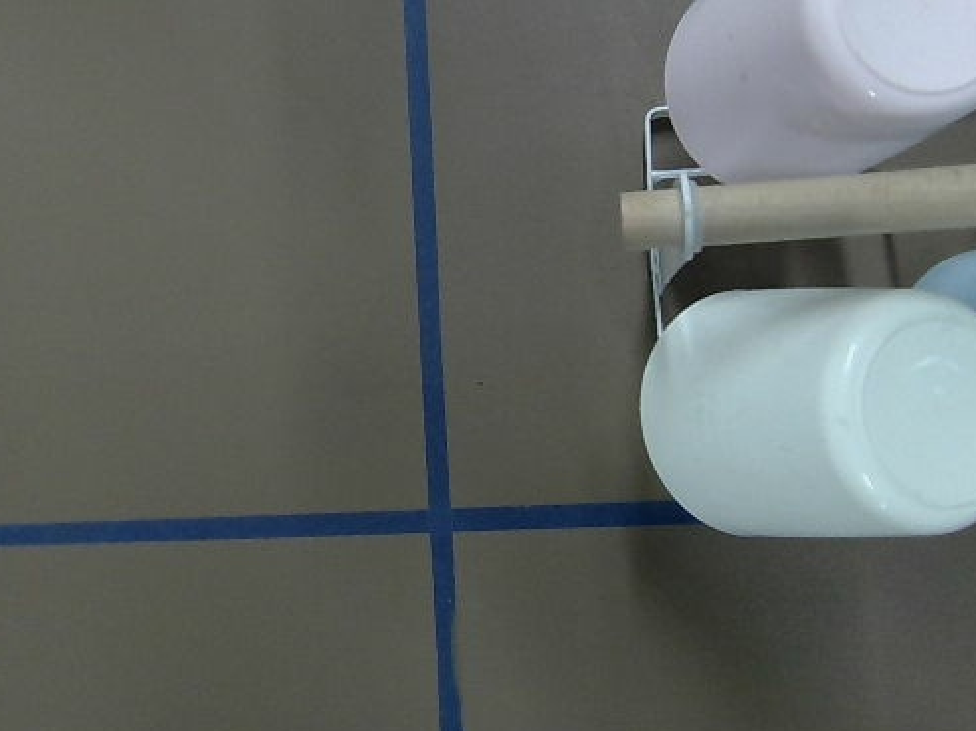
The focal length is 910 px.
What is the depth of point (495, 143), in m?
0.39
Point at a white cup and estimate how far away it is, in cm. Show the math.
Pixel: (810, 413)
Opposite edges: (834, 290), (834, 535)
Apparent size = 535 - 290 = 245 px
Real size: about 6.1 cm
Depth = focal length * real size / apparent size = 910 * 6.1 / 245 = 22.7 cm
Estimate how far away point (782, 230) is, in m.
0.20
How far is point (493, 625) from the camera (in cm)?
38.2
